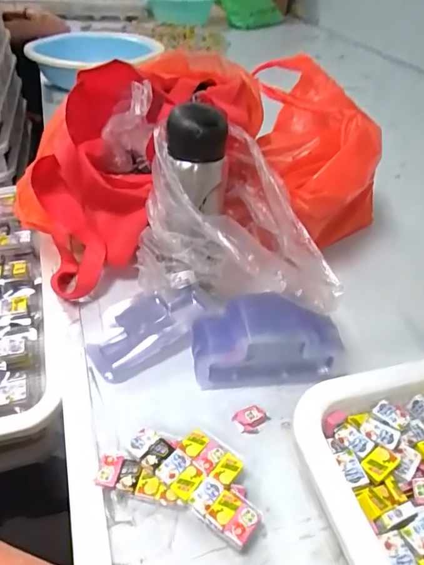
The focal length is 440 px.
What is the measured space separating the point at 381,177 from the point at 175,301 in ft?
4.26

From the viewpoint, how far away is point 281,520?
0.34m

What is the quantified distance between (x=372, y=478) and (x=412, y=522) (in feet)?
0.11

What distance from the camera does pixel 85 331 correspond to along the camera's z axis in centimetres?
48.4

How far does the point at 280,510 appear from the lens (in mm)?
345

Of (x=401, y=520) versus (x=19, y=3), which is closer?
(x=401, y=520)

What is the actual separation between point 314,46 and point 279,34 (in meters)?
0.11

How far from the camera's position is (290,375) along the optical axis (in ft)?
1.43

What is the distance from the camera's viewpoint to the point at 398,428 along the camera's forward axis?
0.34m

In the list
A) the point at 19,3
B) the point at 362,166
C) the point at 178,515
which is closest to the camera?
the point at 178,515

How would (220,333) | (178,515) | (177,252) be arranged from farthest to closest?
1. (177,252)
2. (220,333)
3. (178,515)

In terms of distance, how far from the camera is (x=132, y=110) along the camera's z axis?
1.624 ft

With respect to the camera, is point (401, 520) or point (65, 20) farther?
point (65, 20)

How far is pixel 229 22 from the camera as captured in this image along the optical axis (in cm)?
144.8

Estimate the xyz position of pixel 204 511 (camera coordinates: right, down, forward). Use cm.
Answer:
(-0.6, 16.9, 32.5)

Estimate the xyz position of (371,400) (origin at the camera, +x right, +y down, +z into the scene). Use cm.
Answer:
(12.7, 9.4, 35.1)

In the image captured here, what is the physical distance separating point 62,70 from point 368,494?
0.94m

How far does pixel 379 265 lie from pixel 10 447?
1.55m

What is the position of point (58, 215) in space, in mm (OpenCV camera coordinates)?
(-188, -81, 539)

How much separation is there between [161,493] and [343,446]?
14.3cm

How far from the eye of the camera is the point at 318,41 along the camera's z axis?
4.292 ft

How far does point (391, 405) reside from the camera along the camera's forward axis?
0.35m
